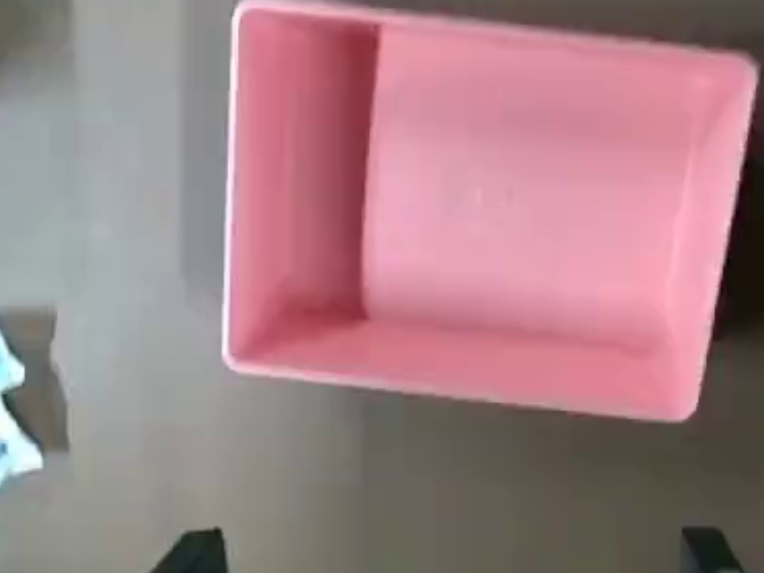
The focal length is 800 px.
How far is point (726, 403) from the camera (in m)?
0.639
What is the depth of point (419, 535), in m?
0.676
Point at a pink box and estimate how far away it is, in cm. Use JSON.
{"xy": [481, 212], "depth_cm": 60.4}
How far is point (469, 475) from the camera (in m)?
0.661
